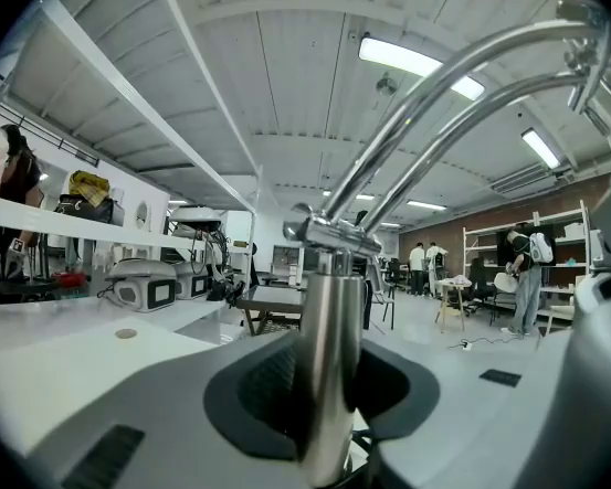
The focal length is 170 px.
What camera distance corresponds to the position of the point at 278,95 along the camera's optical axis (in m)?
1.592

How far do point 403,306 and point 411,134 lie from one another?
126.85 inches

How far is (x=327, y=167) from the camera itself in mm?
3155

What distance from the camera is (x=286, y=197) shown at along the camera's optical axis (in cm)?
457.3

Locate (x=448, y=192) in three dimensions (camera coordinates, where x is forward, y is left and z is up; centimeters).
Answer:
(325.3, -352.4, 130.8)

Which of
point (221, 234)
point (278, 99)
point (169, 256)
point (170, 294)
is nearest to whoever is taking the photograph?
point (170, 294)

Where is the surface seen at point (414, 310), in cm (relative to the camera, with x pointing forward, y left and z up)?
(280.0, -215.9, -132.4)

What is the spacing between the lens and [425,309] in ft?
9.186

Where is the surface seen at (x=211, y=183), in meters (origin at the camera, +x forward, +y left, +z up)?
(0.967, 0.605, 0.390)

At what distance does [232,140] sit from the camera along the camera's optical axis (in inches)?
43.48

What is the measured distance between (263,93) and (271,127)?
61.7 centimetres

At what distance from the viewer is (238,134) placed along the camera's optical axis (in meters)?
1.055

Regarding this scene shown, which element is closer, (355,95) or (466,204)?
(355,95)

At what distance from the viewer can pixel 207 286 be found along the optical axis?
120.8cm

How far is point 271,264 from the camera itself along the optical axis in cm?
476.5

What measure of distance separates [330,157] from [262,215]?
2.729 metres

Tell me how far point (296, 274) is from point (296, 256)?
1.762 feet

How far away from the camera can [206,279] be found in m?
1.182

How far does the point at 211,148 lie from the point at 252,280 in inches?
56.10

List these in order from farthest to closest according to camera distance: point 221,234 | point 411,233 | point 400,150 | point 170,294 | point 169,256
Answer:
point 411,233
point 169,256
point 400,150
point 221,234
point 170,294

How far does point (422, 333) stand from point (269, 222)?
4.421 metres

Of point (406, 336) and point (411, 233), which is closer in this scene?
point (406, 336)

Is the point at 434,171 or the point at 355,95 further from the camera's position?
the point at 434,171
